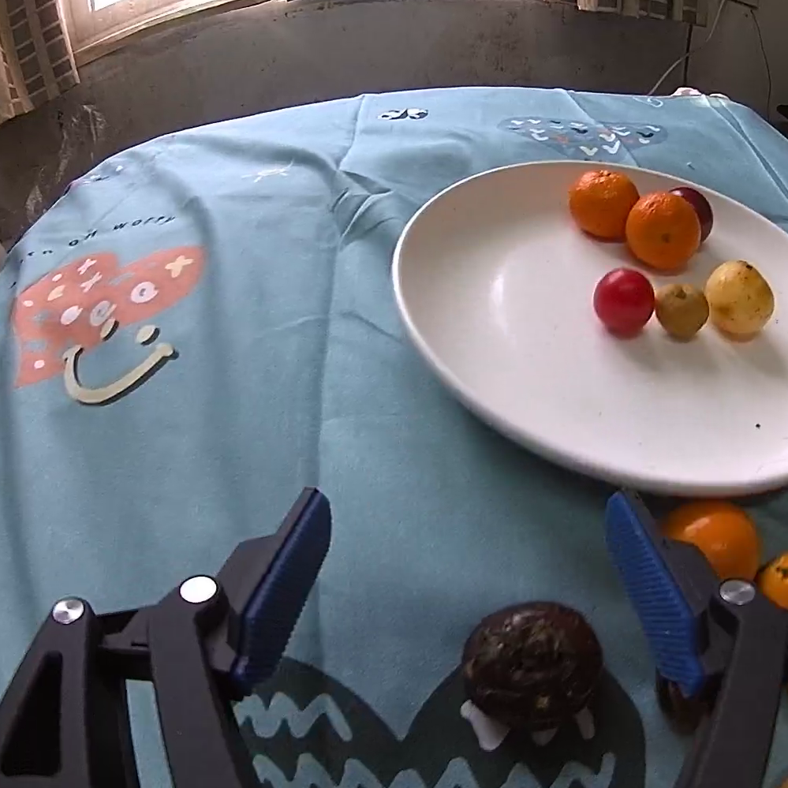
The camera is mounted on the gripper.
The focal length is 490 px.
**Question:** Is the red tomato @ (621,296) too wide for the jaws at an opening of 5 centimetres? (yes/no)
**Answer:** no

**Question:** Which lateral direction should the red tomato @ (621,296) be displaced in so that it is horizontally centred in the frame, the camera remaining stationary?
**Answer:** left

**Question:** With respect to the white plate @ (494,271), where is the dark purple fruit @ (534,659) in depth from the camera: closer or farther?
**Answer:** closer

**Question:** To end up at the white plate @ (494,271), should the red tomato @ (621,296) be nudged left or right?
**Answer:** left

